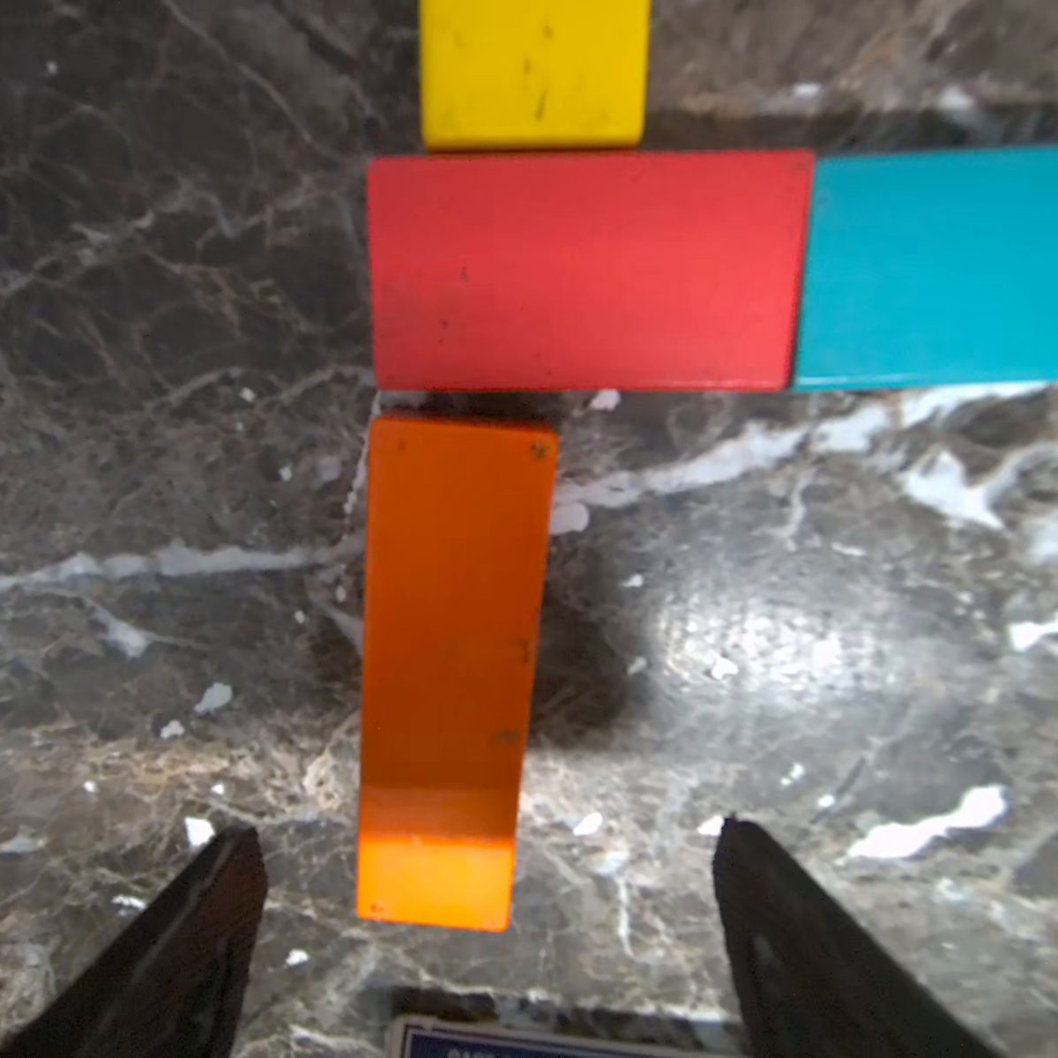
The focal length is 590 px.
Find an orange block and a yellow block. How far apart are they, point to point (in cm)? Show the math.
Orange block: at (446, 640), depth ~ 9.8 cm
Yellow block: at (532, 74), depth ~ 7.7 cm
Offset in the image plane ~ 7.4 cm
Depth offset = 9.8 - 7.7 = 2.1 cm
Distance = sqrt(offset in the image plane**2 + depth offset**2) = sqrt(7.4**2 + 2.1**2) = 7.7 cm
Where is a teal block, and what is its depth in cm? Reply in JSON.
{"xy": [1032, 262], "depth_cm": 8.0}
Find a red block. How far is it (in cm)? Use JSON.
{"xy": [583, 270], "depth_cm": 8.3}
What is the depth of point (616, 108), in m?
0.078
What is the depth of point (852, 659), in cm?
11.1
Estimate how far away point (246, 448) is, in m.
0.106
